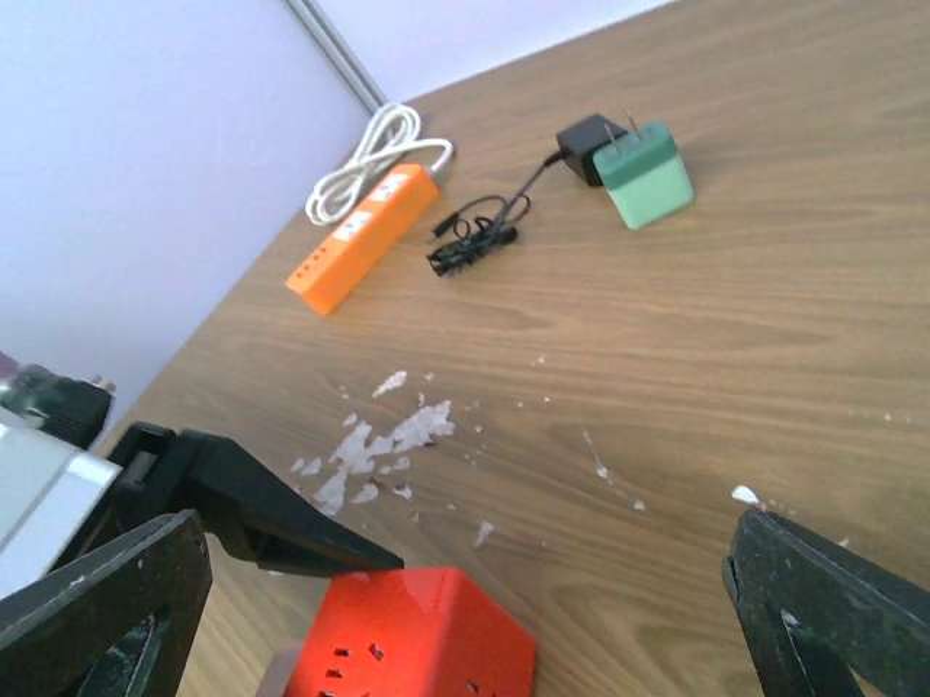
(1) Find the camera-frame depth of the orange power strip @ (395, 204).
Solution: About 50.1 cm from the camera.
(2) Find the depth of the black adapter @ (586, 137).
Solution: About 37.4 cm from the camera.
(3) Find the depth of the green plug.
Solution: About 30.2 cm from the camera.
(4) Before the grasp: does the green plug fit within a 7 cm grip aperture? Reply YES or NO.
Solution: YES
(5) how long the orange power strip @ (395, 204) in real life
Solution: Maybe 15.8 cm.
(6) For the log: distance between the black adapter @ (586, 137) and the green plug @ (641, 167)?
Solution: Best guess: 8.6 cm.
